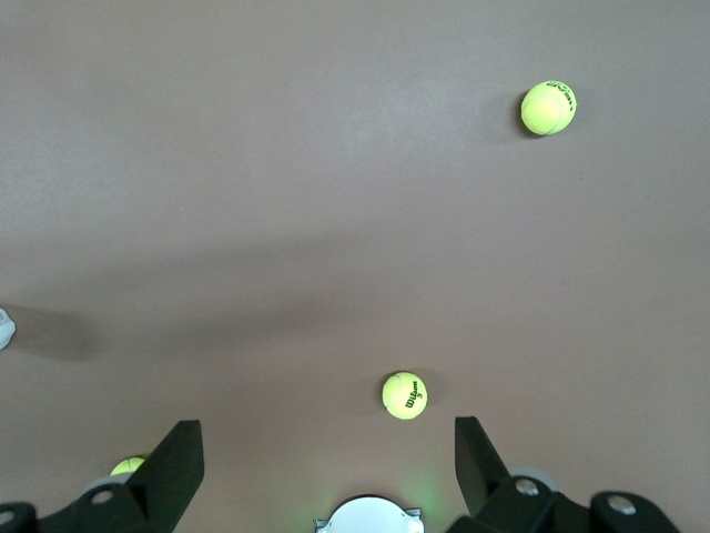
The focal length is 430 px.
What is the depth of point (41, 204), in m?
0.616
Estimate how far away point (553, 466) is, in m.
0.722
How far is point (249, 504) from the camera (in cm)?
73.5
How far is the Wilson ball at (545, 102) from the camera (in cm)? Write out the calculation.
Actual size ≈ 6.5 cm
Edges: (537, 85), (559, 130)
Size in pixels = √((559 − 537)² + (130 − 85)²) = 50 px
Distance = focal length × actual size ÷ size in pixels = 430 × 6.5 ÷ 50 = 55.9 cm
